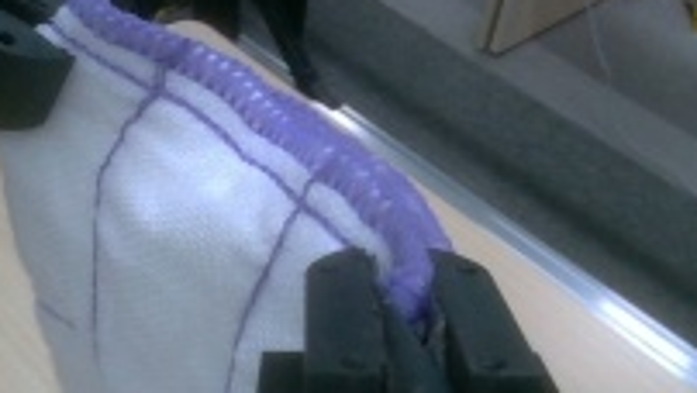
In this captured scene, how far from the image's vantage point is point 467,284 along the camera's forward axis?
0.10 meters

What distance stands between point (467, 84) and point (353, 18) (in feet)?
1.17

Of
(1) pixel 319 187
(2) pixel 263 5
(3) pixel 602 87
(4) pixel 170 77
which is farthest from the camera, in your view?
(3) pixel 602 87

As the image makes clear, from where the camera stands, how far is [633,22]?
6.819 feet

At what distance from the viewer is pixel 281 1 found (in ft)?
5.31

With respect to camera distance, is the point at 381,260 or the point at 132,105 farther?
the point at 132,105

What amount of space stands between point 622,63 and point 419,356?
1.98 m

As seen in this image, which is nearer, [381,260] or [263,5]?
[381,260]

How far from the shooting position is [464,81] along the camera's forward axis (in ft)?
5.85

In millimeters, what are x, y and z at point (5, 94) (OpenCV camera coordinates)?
(-64, -19, 138)

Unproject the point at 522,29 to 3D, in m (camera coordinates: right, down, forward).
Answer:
(0.427, -0.409, 1.907)

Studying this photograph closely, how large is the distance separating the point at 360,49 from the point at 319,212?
175.8cm

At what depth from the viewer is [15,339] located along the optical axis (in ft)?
1.43

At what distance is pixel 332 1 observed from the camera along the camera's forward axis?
1.97 meters

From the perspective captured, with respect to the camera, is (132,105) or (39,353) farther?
(39,353)

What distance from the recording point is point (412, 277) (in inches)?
3.77

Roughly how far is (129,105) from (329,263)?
5.5 centimetres

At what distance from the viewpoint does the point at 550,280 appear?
526 millimetres

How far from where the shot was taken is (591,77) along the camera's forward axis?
6.110 feet

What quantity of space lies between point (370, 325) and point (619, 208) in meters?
1.55

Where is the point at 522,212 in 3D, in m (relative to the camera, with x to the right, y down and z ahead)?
(0.340, 0.033, 1.489)

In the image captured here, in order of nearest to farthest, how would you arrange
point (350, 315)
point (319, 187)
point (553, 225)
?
1. point (350, 315)
2. point (319, 187)
3. point (553, 225)

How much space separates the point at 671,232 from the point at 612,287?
0.22 meters
